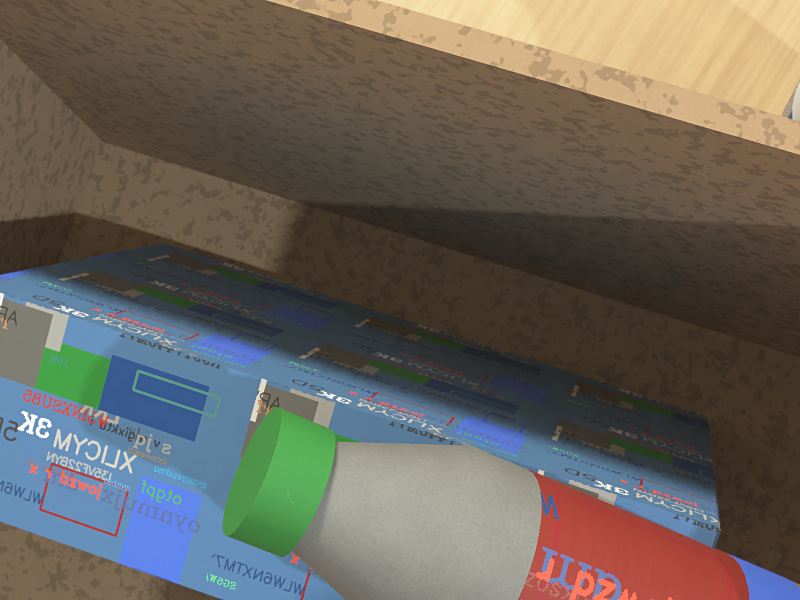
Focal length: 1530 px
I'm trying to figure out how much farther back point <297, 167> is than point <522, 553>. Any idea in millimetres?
167 millimetres
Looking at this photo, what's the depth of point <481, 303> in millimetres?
538 millimetres
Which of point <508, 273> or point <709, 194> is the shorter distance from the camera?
point <709, 194>
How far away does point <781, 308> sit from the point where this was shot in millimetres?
461 millimetres
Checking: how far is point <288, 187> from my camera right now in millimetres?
530 millimetres
